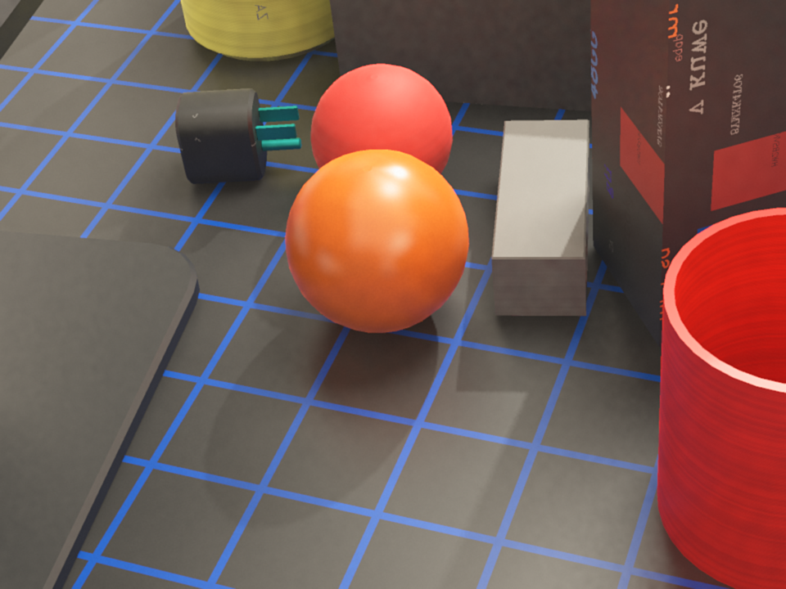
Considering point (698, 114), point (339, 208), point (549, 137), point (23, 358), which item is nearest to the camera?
point (698, 114)

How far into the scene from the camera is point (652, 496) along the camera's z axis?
500mm

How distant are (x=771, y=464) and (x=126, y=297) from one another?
10.38 inches

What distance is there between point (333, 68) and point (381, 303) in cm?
20.2

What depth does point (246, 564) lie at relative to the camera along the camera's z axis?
19.50 inches

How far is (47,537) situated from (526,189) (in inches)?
8.54

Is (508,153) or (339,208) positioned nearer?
(339,208)

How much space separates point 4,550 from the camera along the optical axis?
49.6 centimetres

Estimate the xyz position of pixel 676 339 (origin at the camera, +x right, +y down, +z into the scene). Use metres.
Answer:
(0.080, 0.013, 0.429)

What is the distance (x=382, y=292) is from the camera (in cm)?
53.0

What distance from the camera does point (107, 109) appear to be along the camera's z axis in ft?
2.284

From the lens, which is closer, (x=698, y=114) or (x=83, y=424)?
(x=698, y=114)

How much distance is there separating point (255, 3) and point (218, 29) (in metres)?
0.026

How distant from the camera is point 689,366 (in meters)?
0.427

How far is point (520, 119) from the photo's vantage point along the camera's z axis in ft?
2.167

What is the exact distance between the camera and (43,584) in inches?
19.08

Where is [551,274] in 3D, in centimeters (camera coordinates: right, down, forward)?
(5.7, -0.7, 55.3)

